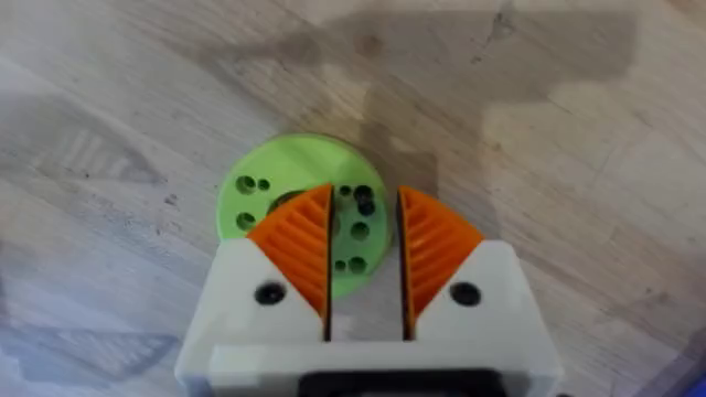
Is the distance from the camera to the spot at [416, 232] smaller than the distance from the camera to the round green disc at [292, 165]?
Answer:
Yep
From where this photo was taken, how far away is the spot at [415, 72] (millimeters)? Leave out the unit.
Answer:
196
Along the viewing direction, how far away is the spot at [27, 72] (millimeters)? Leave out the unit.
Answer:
201
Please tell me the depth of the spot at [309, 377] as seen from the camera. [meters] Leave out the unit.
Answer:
0.096
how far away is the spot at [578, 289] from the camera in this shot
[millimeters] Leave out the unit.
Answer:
231
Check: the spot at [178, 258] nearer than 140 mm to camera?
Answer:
Nope
